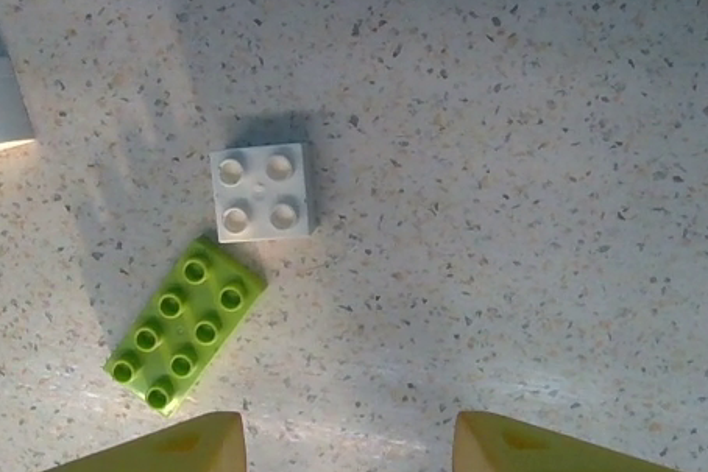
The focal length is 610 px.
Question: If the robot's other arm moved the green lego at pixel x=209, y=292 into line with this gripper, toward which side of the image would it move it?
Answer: right

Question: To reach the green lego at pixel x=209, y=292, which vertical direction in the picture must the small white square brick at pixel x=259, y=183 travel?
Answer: down

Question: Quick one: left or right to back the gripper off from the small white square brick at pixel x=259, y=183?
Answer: right

